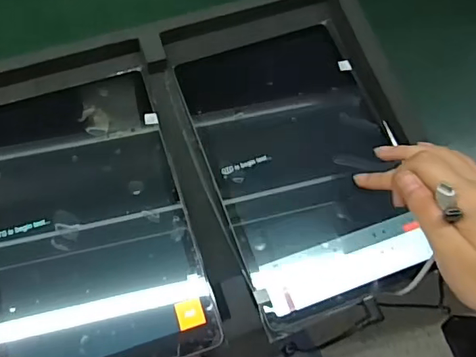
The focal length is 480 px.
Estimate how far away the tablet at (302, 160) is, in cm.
43.5
